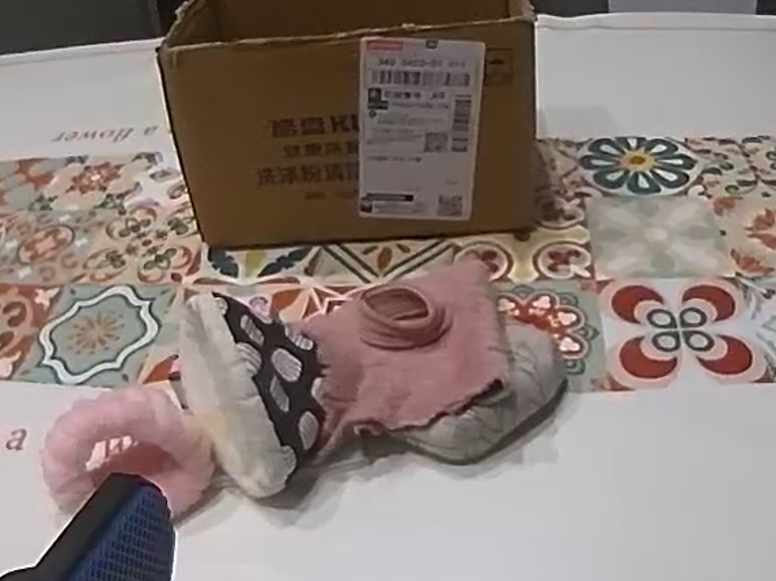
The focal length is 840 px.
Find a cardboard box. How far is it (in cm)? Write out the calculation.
Location: (363, 102)
Opposite edges: (171, 113), (534, 92)
Size in pixels = sqrt((534 - 171)^2 + (113 - 92)^2) = 364 px
True size ≈ 22.9 cm
Depth = focal length * true size / size in pixels = 840 * 22.9 / 364 = 52.8 cm
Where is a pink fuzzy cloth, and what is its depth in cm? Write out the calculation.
Location: (408, 353)
Opposite edges: (319, 379), (501, 324)
Size in pixels = sqrt((501 - 319)^2 + (379 - 324)^2) = 190 px
True size ≈ 9.7 cm
Depth = focal length * true size / size in pixels = 840 * 9.7 / 190 = 42.9 cm
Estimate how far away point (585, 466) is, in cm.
40.2
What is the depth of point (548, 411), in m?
0.432
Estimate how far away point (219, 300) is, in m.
0.387
